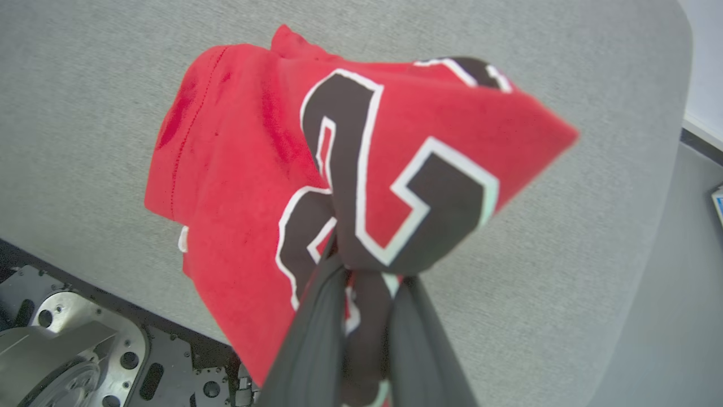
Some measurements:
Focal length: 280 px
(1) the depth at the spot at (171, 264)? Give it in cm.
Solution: 22cm or so.
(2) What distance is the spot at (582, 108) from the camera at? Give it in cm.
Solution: About 24cm from the camera.
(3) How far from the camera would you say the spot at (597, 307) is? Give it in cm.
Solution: Maybe 24cm.
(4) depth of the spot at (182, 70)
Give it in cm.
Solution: The camera is 21cm from the spot at (182, 70).
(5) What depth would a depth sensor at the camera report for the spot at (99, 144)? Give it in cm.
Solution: It's 21cm away.
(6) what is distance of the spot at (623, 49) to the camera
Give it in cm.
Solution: I'd say 25cm.
